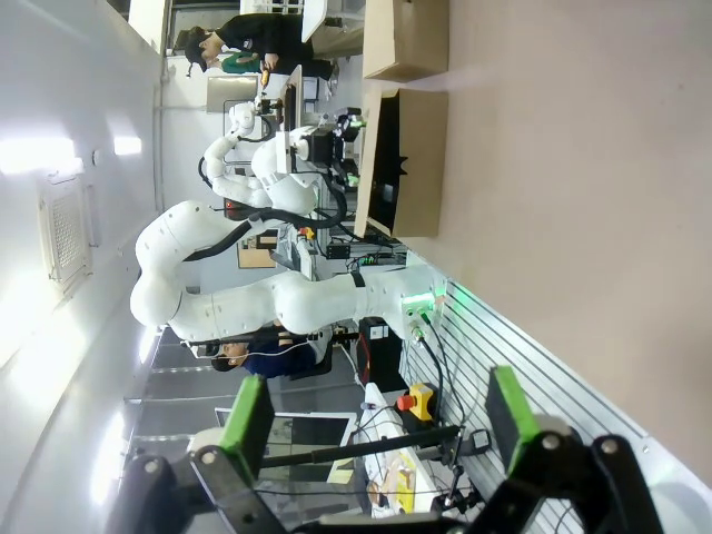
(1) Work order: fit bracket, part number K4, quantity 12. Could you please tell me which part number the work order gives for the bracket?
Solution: The part number given for the bracket is K4.
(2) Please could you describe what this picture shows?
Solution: It is a sideways view of a workshop or lab with white robot arms, open cardboard boxes, a few people in the background and a gripper with green-tipped fingers at the edge.
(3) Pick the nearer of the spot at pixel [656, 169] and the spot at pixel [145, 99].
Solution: spot at pixel [656, 169]
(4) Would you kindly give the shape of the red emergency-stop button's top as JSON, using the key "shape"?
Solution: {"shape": "round"}
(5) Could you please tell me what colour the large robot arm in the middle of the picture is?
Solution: The large robot arm is white.
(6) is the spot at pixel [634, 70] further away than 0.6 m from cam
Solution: No
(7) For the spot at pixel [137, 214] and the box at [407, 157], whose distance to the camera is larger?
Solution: spot at pixel [137, 214]
